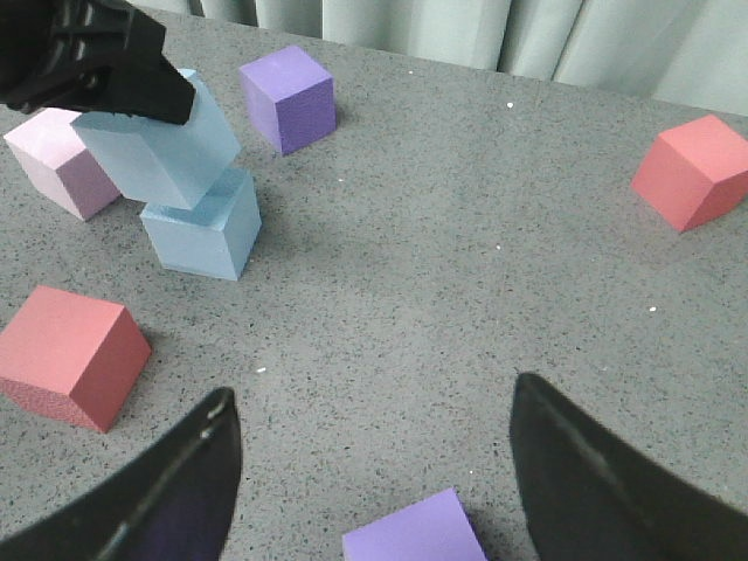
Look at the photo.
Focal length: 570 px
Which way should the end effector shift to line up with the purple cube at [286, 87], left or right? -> left
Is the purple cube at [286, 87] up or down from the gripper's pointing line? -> up
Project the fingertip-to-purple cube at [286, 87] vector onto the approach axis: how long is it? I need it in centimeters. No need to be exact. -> 41cm
